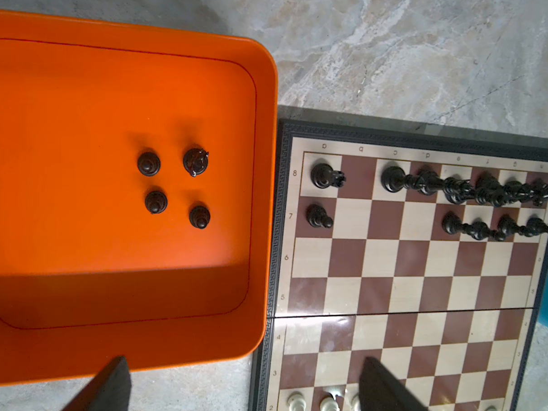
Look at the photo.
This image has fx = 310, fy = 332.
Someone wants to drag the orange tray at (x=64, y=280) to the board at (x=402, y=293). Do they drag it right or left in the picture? right
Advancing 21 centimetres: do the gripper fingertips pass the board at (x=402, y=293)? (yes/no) Yes
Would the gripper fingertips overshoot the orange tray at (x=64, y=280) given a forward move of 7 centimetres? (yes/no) No
